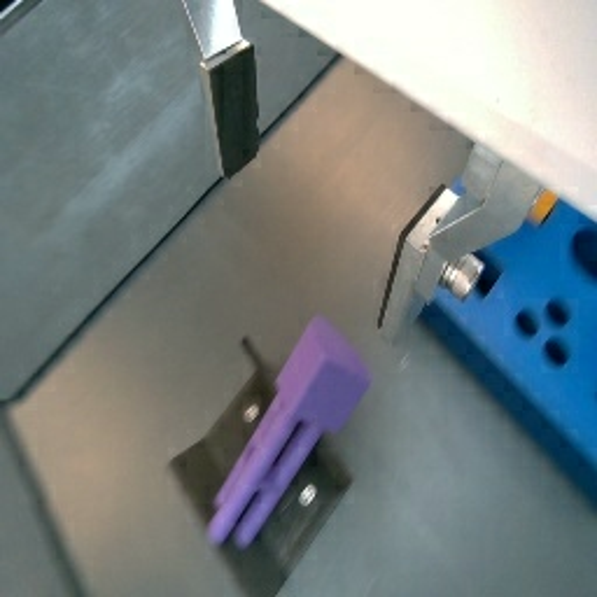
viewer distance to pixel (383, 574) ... 0.31 metres
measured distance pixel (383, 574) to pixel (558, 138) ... 0.31 metres
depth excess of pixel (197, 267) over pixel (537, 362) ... 0.12 metres
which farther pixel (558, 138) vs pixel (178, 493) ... pixel (178, 493)
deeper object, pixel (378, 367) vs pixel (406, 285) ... pixel (378, 367)
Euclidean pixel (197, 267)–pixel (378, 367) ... 0.21 metres
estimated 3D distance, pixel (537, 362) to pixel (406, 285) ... 0.23 metres
